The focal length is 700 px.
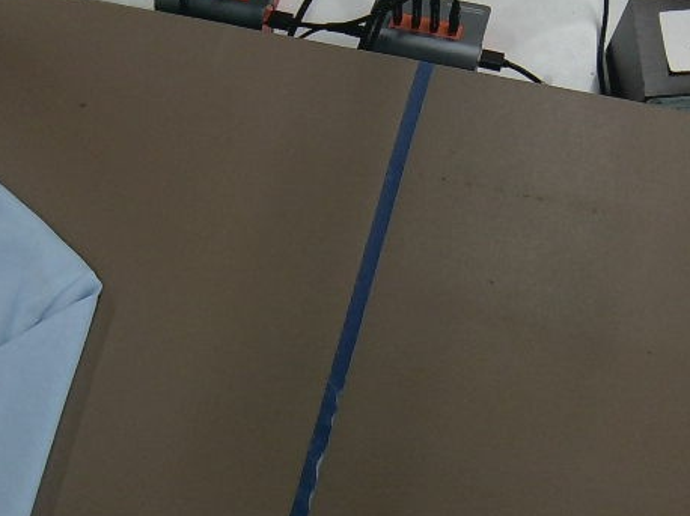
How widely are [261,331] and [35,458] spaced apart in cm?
15.2

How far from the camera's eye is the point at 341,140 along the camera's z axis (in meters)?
0.46

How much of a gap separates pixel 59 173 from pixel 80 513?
216mm

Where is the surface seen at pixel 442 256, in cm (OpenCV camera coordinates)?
(6.0, -0.1, 42.7)

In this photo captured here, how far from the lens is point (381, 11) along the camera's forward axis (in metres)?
0.52

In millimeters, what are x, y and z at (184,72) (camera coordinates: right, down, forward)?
(-107, -124, 481)

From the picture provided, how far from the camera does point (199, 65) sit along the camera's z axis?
48.1 centimetres

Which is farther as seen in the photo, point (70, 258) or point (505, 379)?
point (70, 258)

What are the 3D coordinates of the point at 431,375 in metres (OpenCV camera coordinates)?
(0.051, 0.070, 0.407)

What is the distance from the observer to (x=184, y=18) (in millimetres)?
492

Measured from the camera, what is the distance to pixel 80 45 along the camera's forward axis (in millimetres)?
495

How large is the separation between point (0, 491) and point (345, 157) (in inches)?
11.36

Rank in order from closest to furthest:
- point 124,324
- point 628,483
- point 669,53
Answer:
1. point 628,483
2. point 124,324
3. point 669,53

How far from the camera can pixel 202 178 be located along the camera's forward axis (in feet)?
1.50

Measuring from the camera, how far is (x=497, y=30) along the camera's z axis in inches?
22.83

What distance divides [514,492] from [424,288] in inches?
5.11

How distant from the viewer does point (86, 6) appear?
0.50 metres

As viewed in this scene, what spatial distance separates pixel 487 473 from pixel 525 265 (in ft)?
0.41

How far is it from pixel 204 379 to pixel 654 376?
266mm

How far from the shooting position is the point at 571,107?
17.55 inches

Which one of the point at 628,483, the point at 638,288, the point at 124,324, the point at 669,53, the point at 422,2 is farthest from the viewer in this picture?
the point at 422,2

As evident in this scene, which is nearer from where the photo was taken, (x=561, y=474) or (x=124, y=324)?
(x=561, y=474)

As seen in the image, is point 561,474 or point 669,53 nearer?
point 561,474
